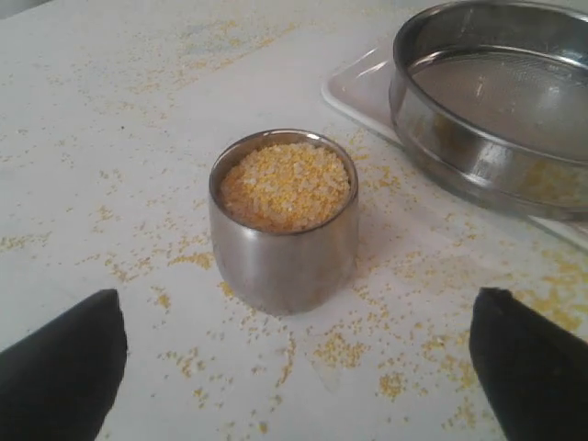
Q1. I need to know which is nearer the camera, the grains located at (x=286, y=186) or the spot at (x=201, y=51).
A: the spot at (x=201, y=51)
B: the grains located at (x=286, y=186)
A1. B

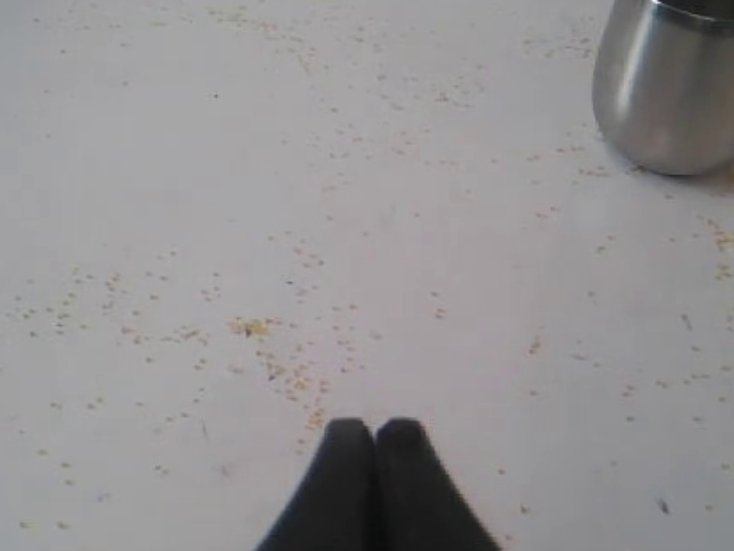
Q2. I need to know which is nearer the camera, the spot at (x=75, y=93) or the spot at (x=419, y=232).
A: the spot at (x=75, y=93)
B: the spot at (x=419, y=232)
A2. B

